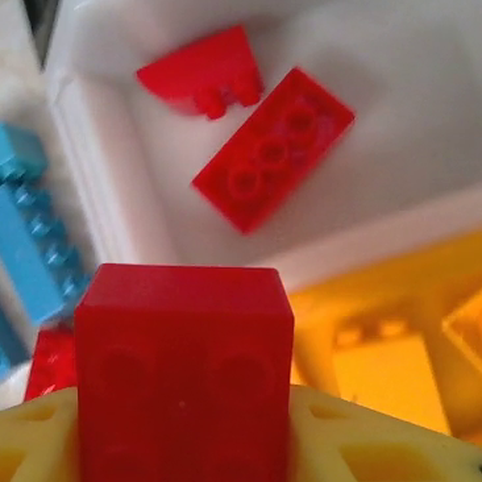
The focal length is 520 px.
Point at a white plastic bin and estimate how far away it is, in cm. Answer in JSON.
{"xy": [444, 12], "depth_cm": 21.2}
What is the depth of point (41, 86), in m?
0.268
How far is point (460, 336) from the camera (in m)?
0.185
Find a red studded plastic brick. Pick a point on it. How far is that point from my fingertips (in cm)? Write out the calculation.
Where the fingertips would meet: pixel (182, 412), depth ≈ 9.3 cm
Red studded plastic brick: pixel (183, 348), depth ≈ 7.5 cm
Forward = object depth − fingertip depth = 7.5 − 9.3 = -1.8 cm
Right of the fingertips ≈ 0.0 cm
Down from the fingertips ≈ -1.6 cm
Distance = √(forward² + right² + down²) = √((-1.8)² + 0.0² + (-1.6)²) = 2.4 cm
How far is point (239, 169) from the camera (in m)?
0.209
